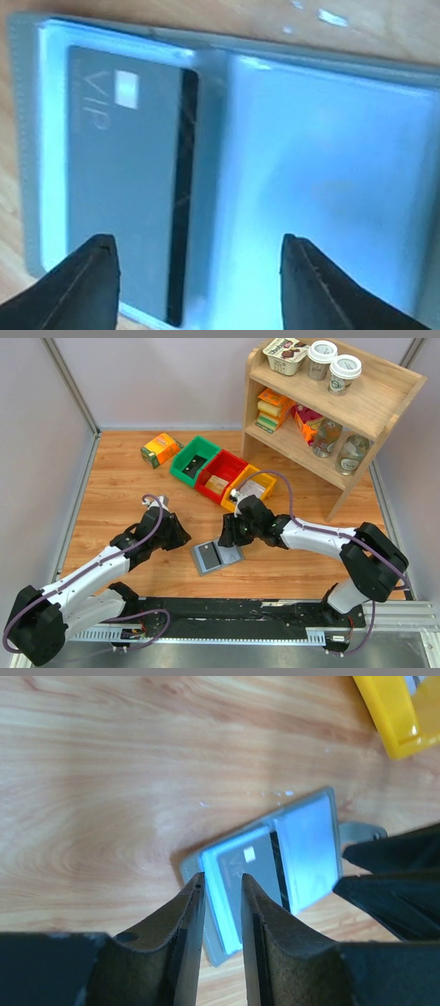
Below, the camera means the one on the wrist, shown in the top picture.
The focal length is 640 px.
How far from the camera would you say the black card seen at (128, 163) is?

20.4 centimeters

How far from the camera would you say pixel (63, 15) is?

21.8 centimeters

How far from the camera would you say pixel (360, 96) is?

16.4 centimeters

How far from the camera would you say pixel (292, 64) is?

17.2 centimeters

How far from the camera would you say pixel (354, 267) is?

17.5 centimeters

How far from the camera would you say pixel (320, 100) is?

17.0 centimeters

